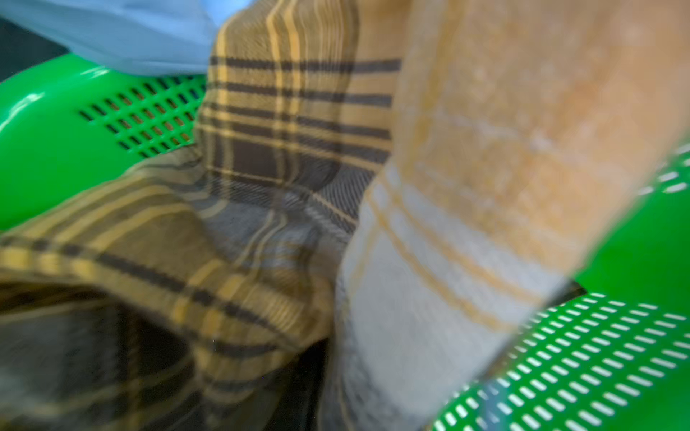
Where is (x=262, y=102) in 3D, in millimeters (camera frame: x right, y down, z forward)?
(-35, -46, 109)

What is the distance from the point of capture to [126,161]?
0.527 feet

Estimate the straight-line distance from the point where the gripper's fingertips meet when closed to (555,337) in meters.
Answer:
0.137

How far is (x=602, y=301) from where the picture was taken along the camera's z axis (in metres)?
0.150

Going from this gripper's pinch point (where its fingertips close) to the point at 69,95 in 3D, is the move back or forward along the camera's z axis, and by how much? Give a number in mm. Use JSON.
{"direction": "forward", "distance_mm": 28}

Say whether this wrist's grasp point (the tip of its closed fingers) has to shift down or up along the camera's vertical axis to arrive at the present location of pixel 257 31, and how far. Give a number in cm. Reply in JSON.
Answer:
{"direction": "up", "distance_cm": 12.0}

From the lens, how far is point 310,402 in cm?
9.4

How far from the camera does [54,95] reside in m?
0.121

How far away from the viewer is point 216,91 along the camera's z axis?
4.64 inches

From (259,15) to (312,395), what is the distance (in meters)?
0.143

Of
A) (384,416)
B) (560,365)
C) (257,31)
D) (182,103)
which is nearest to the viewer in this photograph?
(384,416)

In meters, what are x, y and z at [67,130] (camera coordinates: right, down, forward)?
(-0.149, -0.042, 0.132)

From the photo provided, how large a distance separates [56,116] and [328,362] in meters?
0.178

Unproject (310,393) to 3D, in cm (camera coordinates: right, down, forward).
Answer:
(-1.2, 6.7, 9.6)

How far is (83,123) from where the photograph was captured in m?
0.135

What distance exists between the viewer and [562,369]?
0.126 meters

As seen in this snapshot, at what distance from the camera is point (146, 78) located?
0.435 feet

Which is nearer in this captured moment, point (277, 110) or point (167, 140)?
point (277, 110)

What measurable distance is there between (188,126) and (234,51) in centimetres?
8.1

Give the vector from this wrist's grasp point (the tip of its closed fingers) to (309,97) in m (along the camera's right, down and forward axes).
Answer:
(-0.013, -0.095, 0.005)

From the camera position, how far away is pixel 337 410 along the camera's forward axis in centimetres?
6.1

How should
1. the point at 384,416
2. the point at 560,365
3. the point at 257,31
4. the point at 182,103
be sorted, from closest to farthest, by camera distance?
the point at 384,416 → the point at 257,31 → the point at 560,365 → the point at 182,103

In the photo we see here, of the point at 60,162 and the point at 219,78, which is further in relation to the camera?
the point at 60,162

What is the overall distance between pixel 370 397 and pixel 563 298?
6.85 inches

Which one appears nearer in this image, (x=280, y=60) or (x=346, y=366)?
(x=346, y=366)
